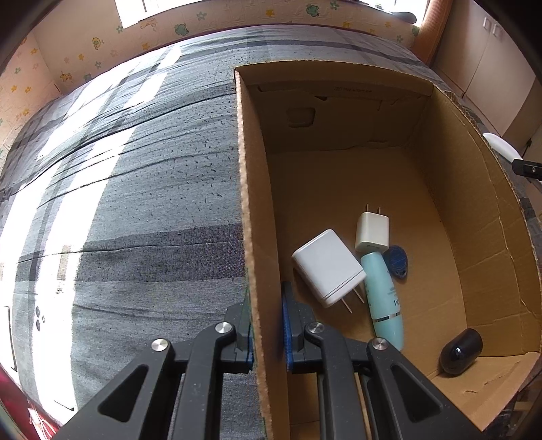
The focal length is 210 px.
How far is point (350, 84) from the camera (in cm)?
14.7
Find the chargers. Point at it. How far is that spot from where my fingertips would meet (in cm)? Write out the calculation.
Where the fingertips would meet: at (267, 288), depth ≈ 13.1 cm
Chargers: at (327, 266), depth ≈ 15.1 cm
Ahead = object depth - fingertip depth = 15.1 - 13.1 = 2.0 cm
Right of the fingertips ≈ 4.5 cm
Down from the fingertips ≈ -1.1 cm
Straight-line distance = sqrt(ahead^2 + right^2 + down^2) = sqrt(2.0^2 + 4.5^2 + (-1.1)^2) = 5.0 cm
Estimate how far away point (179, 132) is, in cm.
26.4
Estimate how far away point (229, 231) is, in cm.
19.6
